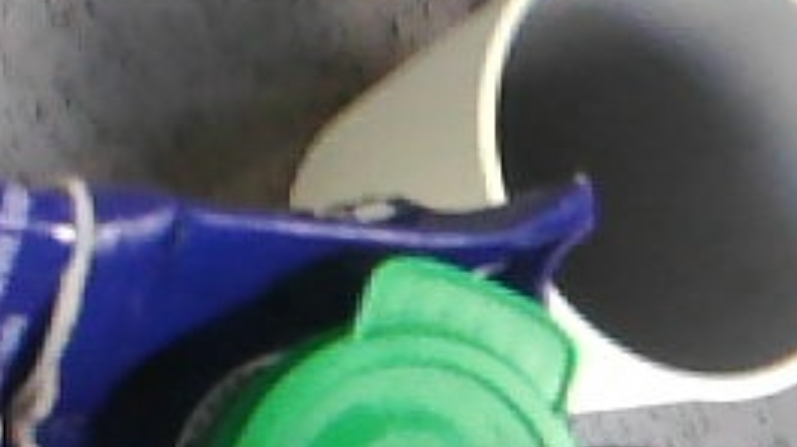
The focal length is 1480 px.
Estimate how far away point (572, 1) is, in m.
0.288
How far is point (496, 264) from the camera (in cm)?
11.8
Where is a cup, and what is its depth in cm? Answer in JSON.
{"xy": [659, 61], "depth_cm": 29.8}
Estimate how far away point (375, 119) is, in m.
0.300
